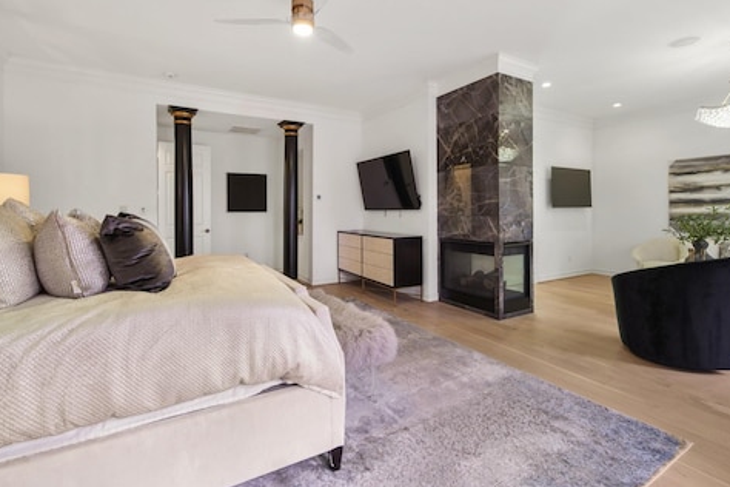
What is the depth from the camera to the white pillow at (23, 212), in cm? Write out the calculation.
Edge pixels: (8, 198), (40, 224)
Real size parallel to the image plane ≈ 20.9 cm
Size in pixels = √((40 - 8)² + (224 - 198)²) = 41 px
Focal length ≈ 350 px
Depth = focal length × real size / size in pixels = 350 × 20.9 / 41 = 178.4 cm
